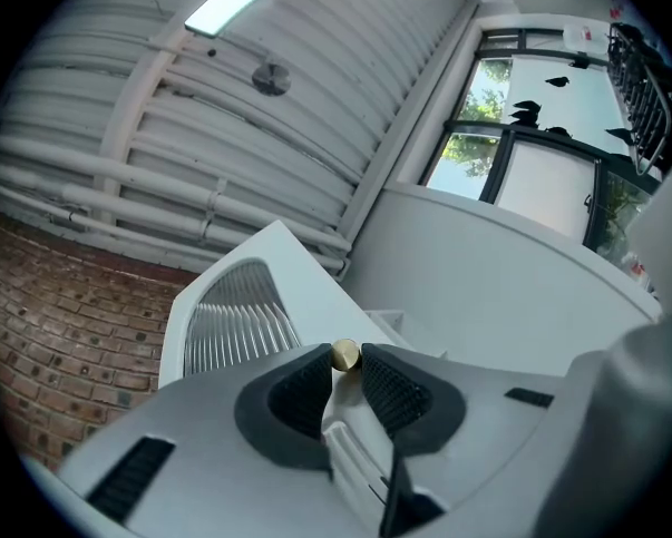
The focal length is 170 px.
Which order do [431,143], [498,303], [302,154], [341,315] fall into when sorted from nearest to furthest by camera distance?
1. [341,315]
2. [498,303]
3. [302,154]
4. [431,143]

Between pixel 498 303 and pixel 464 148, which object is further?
pixel 464 148

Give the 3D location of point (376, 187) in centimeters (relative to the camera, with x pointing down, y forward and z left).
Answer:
(-72.8, 138.0, -35.5)

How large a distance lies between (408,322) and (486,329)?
423 millimetres

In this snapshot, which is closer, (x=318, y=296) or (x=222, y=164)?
(x=318, y=296)

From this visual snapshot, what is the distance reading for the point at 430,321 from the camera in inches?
35.78

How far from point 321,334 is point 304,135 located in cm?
141.9

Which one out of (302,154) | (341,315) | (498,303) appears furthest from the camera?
(302,154)

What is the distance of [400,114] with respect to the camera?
1190 mm

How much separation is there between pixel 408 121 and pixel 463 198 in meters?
0.947

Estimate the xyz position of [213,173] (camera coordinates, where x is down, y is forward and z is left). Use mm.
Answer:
(-624, 886, 822)

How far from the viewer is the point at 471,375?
5.2cm

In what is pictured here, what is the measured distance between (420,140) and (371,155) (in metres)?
0.486

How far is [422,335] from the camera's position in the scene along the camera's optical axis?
79.8cm

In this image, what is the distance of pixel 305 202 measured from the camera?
135.0cm

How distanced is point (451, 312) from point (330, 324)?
3.199 feet

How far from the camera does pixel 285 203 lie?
126.7 cm

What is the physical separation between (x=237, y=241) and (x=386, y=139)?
154.0 centimetres

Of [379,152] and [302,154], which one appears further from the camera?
[379,152]

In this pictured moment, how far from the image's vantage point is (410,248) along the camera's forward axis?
1.118 meters

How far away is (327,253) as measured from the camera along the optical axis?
146.6 cm

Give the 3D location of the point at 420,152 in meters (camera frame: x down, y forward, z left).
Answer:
(-1.098, 1.265, -0.788)

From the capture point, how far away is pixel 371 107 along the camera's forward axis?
111.9cm
